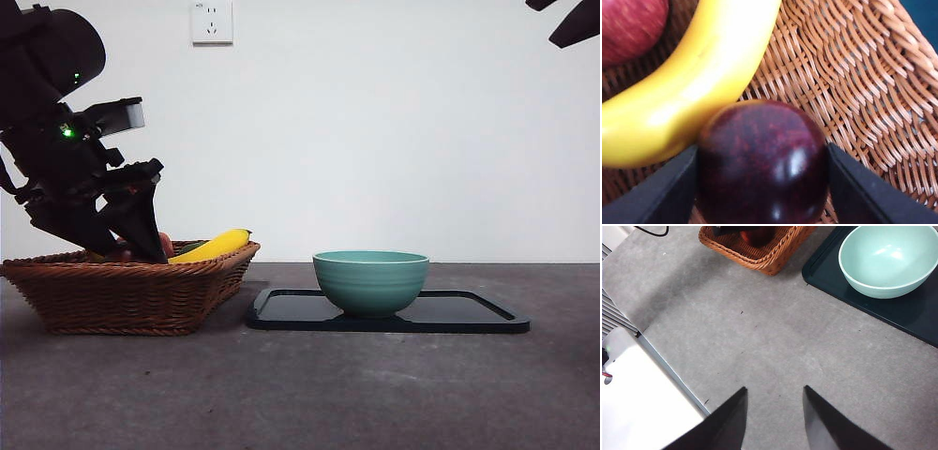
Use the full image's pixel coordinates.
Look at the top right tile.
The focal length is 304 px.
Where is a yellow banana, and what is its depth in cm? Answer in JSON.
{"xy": [711, 46], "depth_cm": 14.7}
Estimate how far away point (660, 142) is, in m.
0.132
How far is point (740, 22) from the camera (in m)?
0.148
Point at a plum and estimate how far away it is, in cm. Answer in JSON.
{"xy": [763, 170], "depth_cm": 10.3}
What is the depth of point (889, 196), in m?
0.082
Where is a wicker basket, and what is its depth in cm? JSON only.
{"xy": [866, 72], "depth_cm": 16.8}
